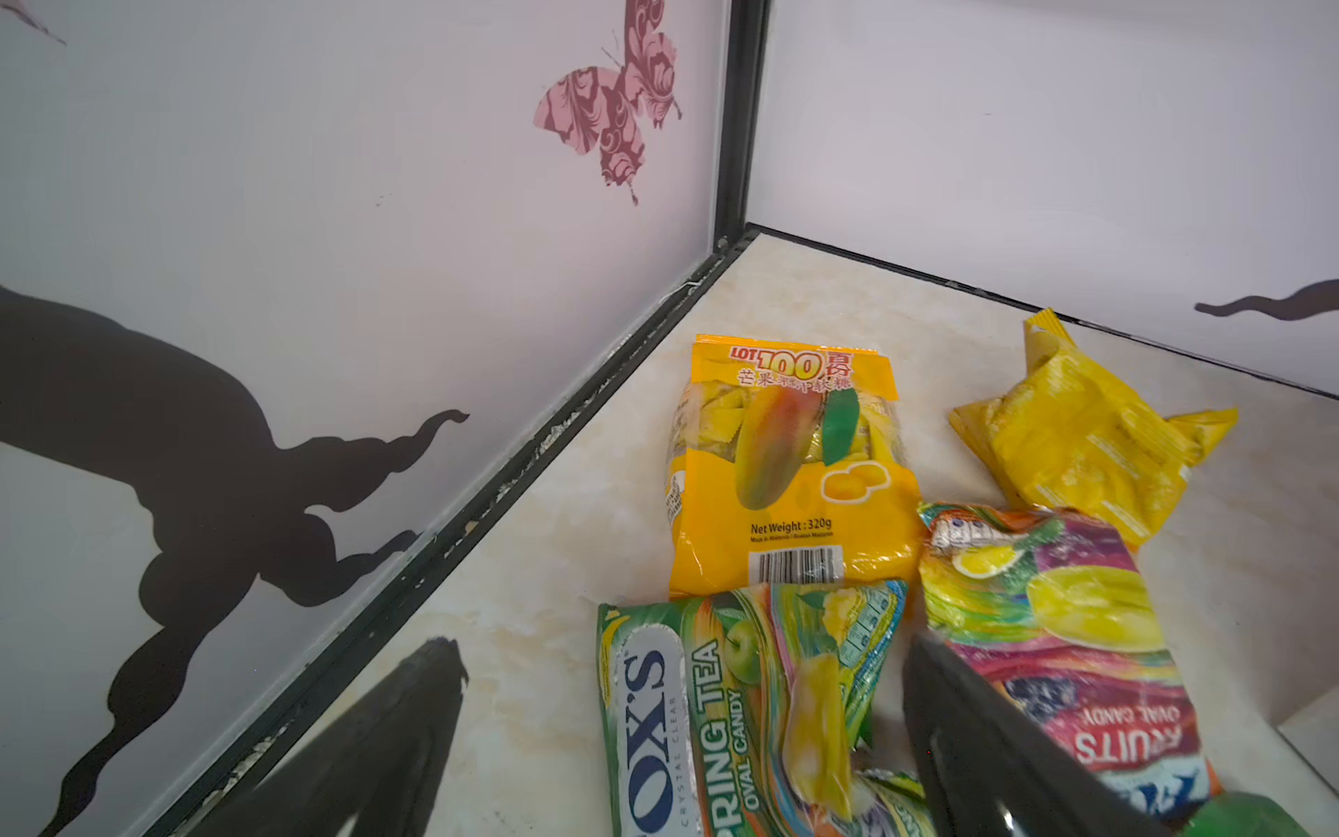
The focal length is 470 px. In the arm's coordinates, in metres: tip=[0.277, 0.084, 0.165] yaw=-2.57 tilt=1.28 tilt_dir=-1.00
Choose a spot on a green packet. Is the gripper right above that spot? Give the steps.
Green packet: pixel (741, 675)
Where the gripper would land: (670, 789)
Error right in the picture ≈ 0.030 m
Error up in the picture ≈ 0.033 m
Picture right, in the arm's axes = (cos(yaw), sin(yaw)) = (cos(-2.57), sin(-2.57)) = (-0.841, -0.541)
Picture up, in the arm's axes = (-sin(yaw), cos(yaw)) = (0.541, -0.841)
Move = error right × picture right + error up × picture up = 0.030 × (-0.841, -0.541) + 0.033 × (0.541, -0.841) = (-0.007, -0.044) m
Target = tip + move = (0.277, 0.084) + (-0.007, -0.044) = (0.270, 0.040) m
Distance to move = √((-0.007)² + (-0.044)²) = 0.045 m
Lined up (within 0.02 m)? 0.045 ≥ 0.02, so no
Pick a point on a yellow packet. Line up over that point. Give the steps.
Yellow packet: pixel (792, 492)
Where the gripper would land: (670, 789)
Error right in the picture ≈ 0.065 m
Error up in the picture ≈ 0.116 m
Picture right, in the arm's axes = (cos(yaw), sin(yaw)) = (cos(-2.57), sin(-2.57)) = (-0.841, -0.541)
Picture up, in the arm's axes = (-sin(yaw), cos(yaw)) = (0.541, -0.841)
Move = error right × picture right + error up × picture up = 0.065 × (-0.841, -0.541) + 0.116 × (0.541, -0.841) = (0.008, -0.133) m
Target = tip + move = (0.277, 0.084) + (0.008, -0.133) = (0.285, -0.049) m
Distance to move = √(0.008² + (-0.133)²) = 0.133 m
Lined up before the move (within 0.02 m)? 0.133 ≥ 0.02, so no
